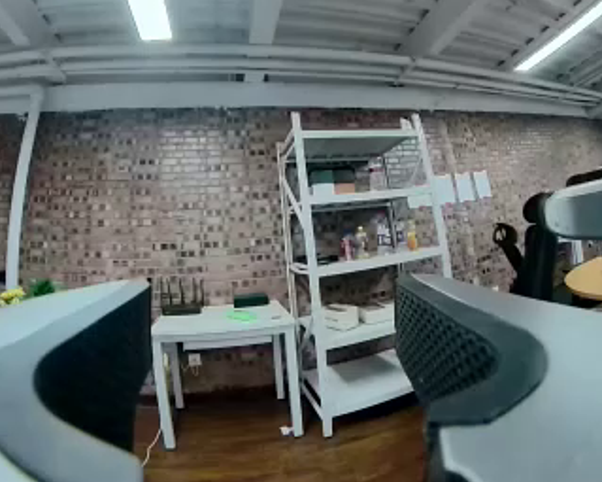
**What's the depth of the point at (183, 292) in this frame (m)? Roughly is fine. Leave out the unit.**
2.1

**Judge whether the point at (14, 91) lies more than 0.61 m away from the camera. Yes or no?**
yes

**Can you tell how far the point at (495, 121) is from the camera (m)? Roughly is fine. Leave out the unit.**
3.0

